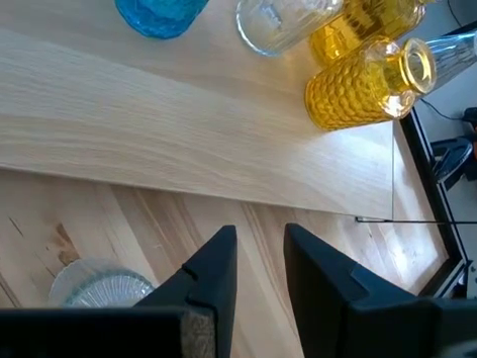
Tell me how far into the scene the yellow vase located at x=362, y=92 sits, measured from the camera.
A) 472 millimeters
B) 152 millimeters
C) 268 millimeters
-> C
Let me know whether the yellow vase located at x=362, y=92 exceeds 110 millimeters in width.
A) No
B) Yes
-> A
